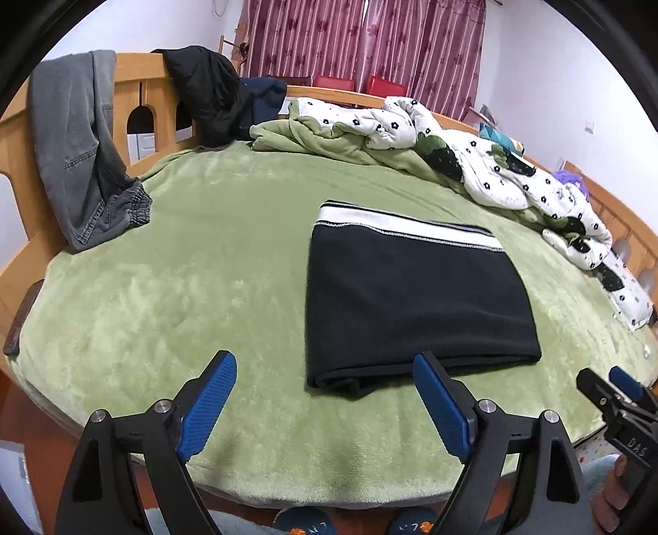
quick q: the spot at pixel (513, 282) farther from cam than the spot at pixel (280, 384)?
yes
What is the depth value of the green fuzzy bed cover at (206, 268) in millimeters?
307
